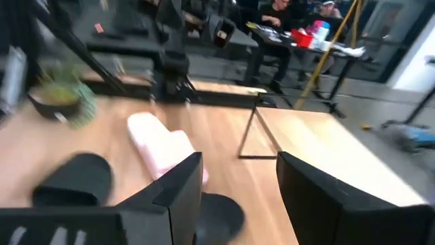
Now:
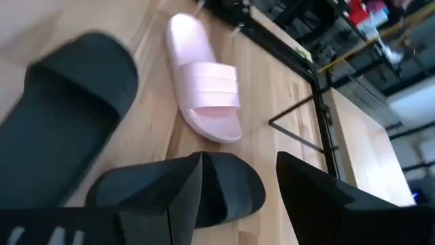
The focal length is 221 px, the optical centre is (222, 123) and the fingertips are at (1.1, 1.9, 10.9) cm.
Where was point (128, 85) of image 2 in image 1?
[103, 177]
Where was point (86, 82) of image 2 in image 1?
[71, 185]
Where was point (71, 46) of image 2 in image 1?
[61, 169]
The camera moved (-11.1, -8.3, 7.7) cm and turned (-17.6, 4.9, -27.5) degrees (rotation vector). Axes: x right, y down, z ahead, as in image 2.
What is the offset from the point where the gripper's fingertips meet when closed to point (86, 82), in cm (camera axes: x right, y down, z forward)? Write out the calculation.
Same point in image 1: (71, 185)
Lens distortion: small
Without the rotation = (71, 185) rotated by (17.6, -4.9, 27.5) degrees = (44, 33)
Shift in y = 33 - 82 = -49 px
Pixels from centre = 33 - 123 = -90 px
Depth = (focal length * move down - pixels from centre * move ahead) / shift = (221 * (-8.3) - (-90) * 7.7) / (-49) = (-1834.3 - (-693)) / (-49) = -1141.3 / (-49) = 23.3 cm
Right of the camera = (x - centre x) * depth / focal length = (86 - 222) * 23.3 / 221 = -14.3 cm
Down from the camera = (y - centre y) * depth / focal length = (82 - 123) * 23.3 / 221 = -4.3 cm
Offset = (right, down, depth) - fingertips = (-14.3, -4.3, 23.3) - (1.1, 1.9, 10.9) = (-15.4, -6.2, 12.4) cm
Between the fingers? no
